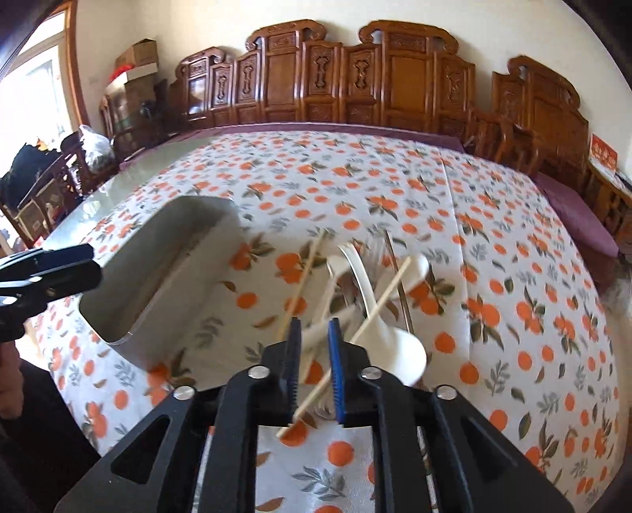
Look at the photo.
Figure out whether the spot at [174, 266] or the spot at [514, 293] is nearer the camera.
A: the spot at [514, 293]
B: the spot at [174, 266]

A

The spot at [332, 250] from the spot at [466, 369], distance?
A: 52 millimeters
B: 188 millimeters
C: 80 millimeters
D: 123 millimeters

B

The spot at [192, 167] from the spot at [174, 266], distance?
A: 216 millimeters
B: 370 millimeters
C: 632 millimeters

B

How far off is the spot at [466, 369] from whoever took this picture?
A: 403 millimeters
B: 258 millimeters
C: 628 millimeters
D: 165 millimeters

D

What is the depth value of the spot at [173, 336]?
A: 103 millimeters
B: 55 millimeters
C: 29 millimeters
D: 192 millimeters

D

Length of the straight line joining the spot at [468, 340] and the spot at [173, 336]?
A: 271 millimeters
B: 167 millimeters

A

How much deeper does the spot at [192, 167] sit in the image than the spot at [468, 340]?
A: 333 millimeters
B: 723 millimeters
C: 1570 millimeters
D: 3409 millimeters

A

